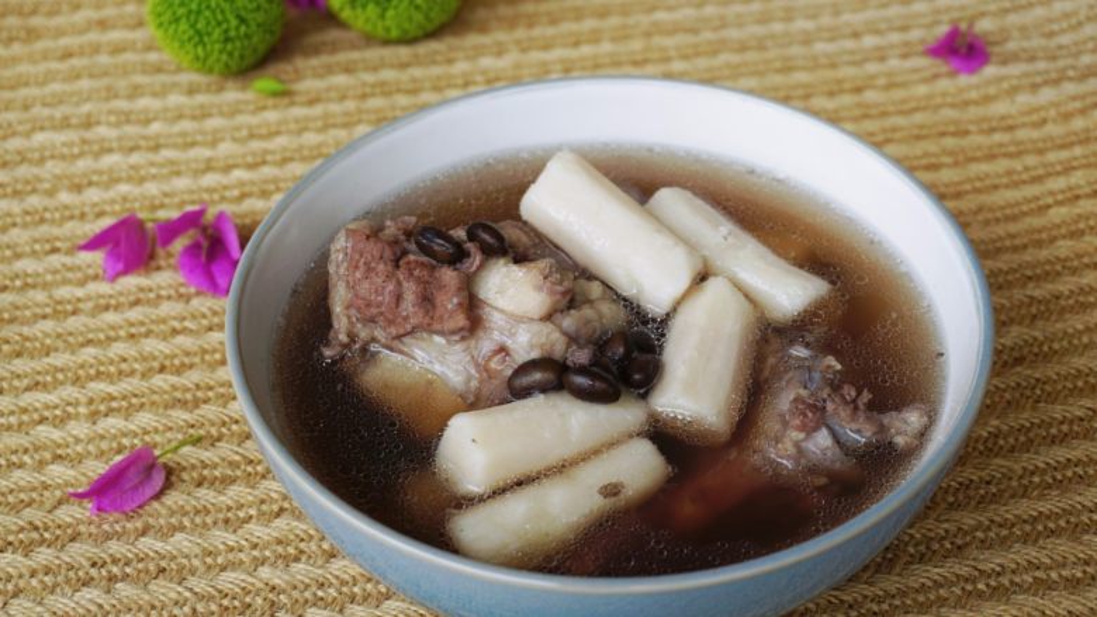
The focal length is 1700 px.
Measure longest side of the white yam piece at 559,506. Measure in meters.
close to 0.048 meters

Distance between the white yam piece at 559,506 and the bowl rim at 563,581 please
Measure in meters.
Around 0.042 meters.

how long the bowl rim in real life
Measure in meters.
Roughly 0.147 meters.

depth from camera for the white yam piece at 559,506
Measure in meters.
Estimated at 0.365 meters.

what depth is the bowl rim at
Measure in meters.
0.324 meters from the camera.

